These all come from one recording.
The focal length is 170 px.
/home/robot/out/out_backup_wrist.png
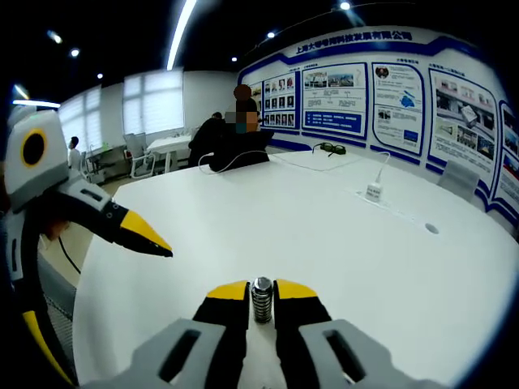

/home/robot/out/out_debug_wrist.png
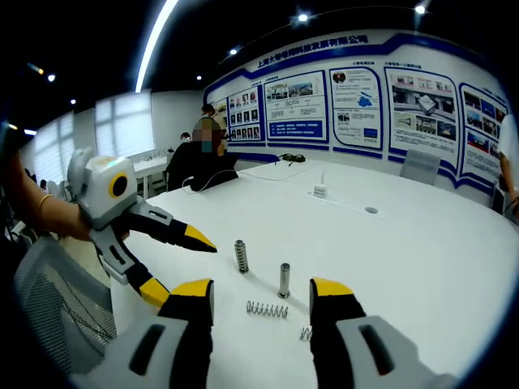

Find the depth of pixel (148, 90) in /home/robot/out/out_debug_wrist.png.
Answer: 3.05m
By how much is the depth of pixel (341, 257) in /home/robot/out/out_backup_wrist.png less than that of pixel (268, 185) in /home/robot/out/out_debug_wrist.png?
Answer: 0.46m
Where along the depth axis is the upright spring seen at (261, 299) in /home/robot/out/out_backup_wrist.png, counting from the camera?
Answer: 0.10m
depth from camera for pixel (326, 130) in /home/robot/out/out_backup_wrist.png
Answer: 2.26m
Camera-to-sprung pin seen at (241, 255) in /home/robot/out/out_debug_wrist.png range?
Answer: 0.24m
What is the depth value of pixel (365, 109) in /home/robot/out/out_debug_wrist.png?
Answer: 1.57m
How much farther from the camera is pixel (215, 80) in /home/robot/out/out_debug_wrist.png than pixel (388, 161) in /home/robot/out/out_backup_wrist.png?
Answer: 1.84m
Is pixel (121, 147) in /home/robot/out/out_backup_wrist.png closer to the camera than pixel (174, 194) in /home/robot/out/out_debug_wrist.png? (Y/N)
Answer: N
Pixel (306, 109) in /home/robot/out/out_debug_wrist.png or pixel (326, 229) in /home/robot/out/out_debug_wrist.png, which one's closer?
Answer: pixel (326, 229) in /home/robot/out/out_debug_wrist.png
